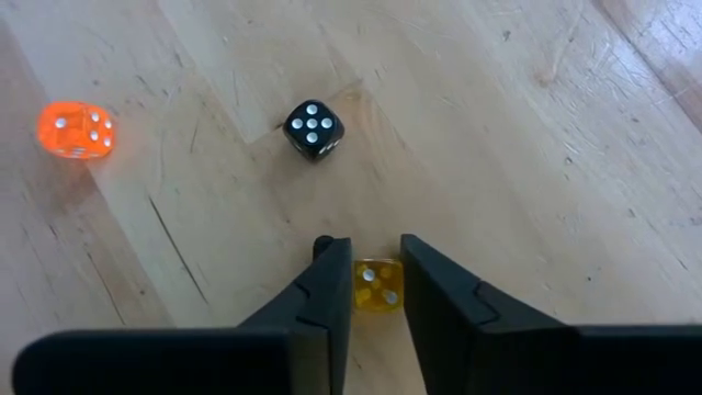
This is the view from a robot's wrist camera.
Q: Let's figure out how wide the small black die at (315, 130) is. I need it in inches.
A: 0.6 inches
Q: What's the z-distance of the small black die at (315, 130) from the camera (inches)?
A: 4.1 inches
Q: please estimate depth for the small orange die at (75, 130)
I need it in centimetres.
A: 10.3 centimetres
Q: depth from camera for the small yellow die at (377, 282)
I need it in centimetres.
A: 10.6 centimetres
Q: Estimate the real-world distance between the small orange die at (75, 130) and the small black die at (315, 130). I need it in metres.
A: 0.070 metres
